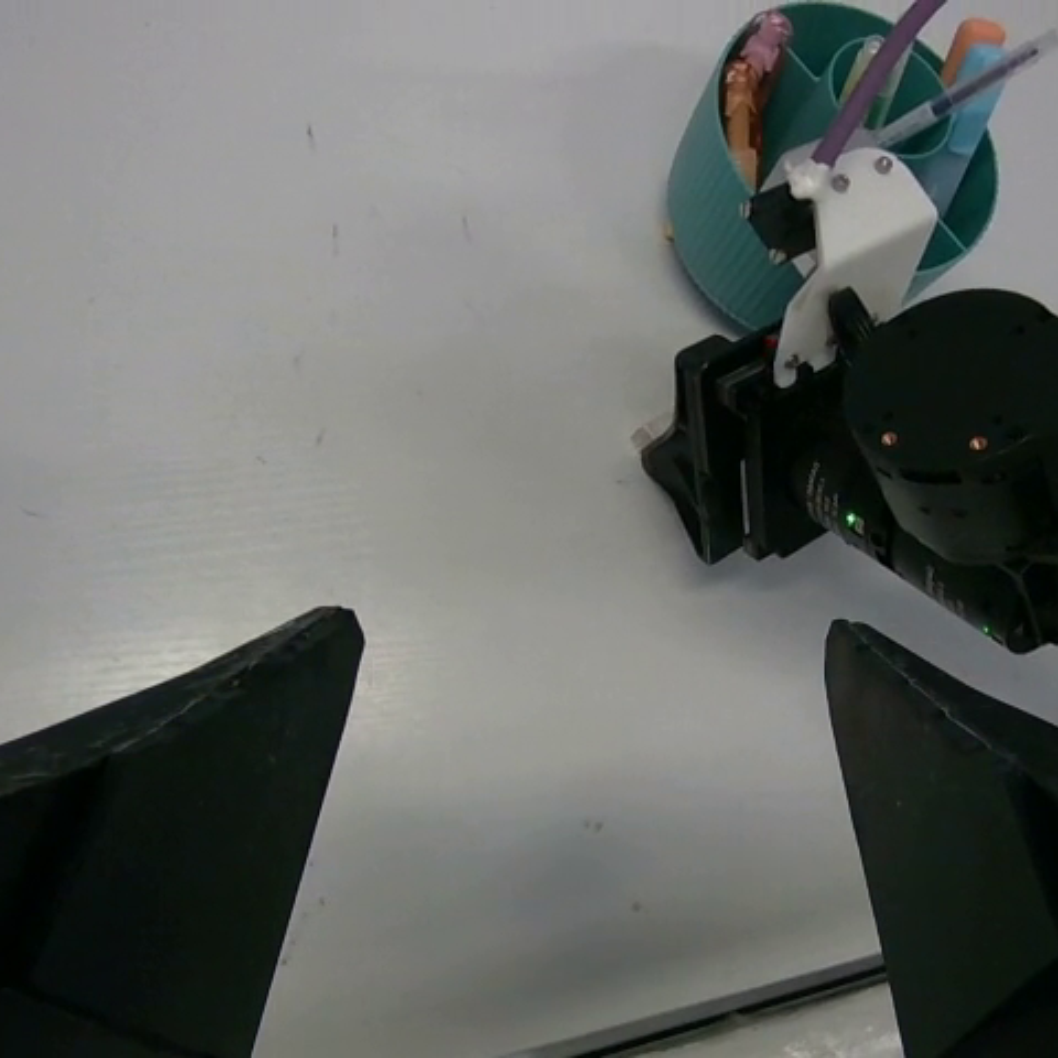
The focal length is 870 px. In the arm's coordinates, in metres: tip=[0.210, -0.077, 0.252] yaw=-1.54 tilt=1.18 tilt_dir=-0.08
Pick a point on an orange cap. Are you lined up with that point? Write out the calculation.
Orange cap: at (977, 31)
Spot straight below the gripper: (450, 726)
Error right in the picture ≈ 0.206 m
Error up in the picture ≈ 0.310 m
Picture right, in the arm's axes = (cos(yaw), sin(yaw)) = (cos(-1.54), sin(-1.54)) = (0.031, -1.000)
Picture up, in the arm's axes = (-sin(yaw), cos(yaw)) = (1.000, 0.031)
Move = error right × picture right + error up × picture up = 0.206 × (0.031, -1.000) + 0.310 × (1.000, 0.031) = (0.316, -0.196) m
New position = tip + move = (0.210, -0.077) + (0.316, -0.196) = (0.526, -0.273) m
Length of the move = √(0.316² + (-0.196)²) = 0.372 m
Lined up (within 0.02 m)? 0.372 ≥ 0.02, so no
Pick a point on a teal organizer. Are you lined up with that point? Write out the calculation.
Teal organizer: at (726, 263)
Spot straight below the gripper: (450, 726)
Error right in the picture ≈ 0.110 m
Error up in the picture ≈ 0.216 m
Picture right, in the arm's axes = (cos(yaw), sin(yaw)) = (cos(-1.54), sin(-1.54)) = (0.031, -1.000)
Picture up, in the arm's axes = (-sin(yaw), cos(yaw)) = (1.000, 0.031)
Move = error right × picture right + error up × picture up = 0.110 × (0.031, -1.000) + 0.216 × (1.000, 0.031) = (0.219, -0.103) m
New position = tip + move = (0.210, -0.077) + (0.219, -0.103) = (0.429, -0.180) m
Length of the move = √(0.219² + (-0.103)²) = 0.242 m
Lined up (within 0.02 m)? 0.242 ≥ 0.02, so no
